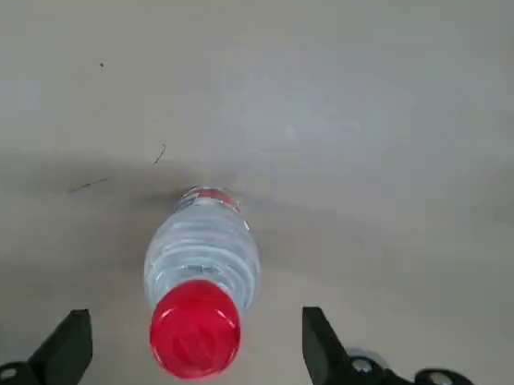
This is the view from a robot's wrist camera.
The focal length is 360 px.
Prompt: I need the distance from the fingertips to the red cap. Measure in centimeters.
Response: Approximately 3.3 centimeters

